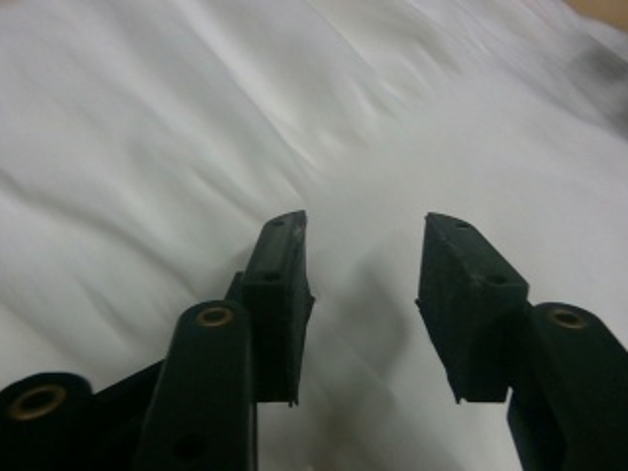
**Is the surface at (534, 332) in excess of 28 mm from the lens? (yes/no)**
yes

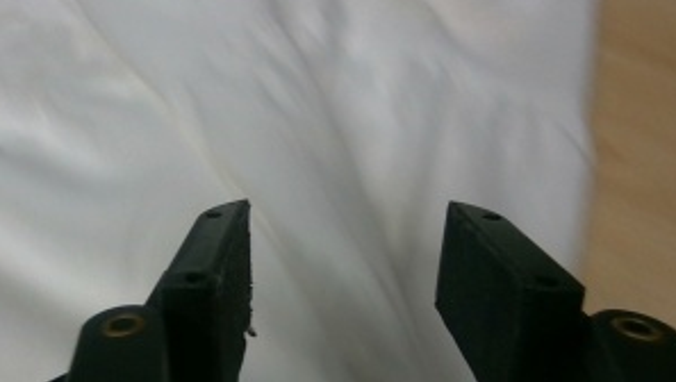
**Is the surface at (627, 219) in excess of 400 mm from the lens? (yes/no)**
no

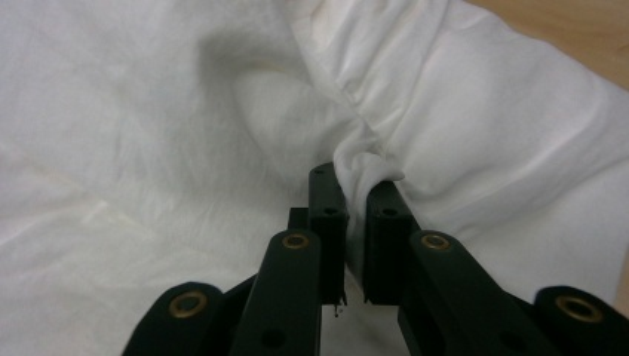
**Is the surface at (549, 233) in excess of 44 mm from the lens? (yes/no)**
yes

